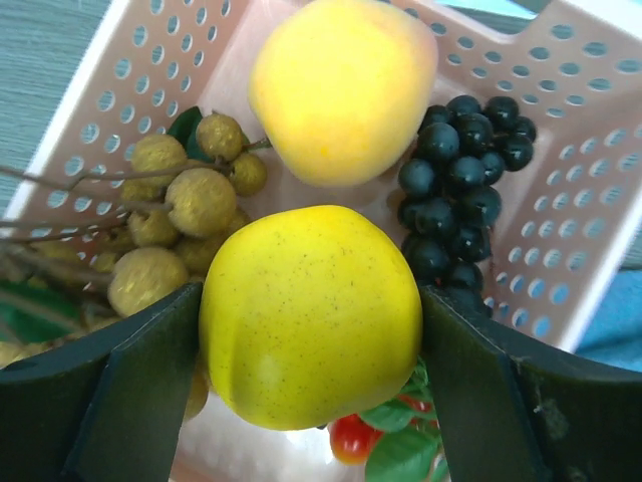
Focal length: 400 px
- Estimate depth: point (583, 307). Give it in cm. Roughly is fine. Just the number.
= 14
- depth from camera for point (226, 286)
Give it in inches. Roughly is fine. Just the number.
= 5
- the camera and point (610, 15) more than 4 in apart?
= Yes.
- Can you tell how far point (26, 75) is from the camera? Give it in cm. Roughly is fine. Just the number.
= 23
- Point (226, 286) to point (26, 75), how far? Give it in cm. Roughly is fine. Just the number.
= 22
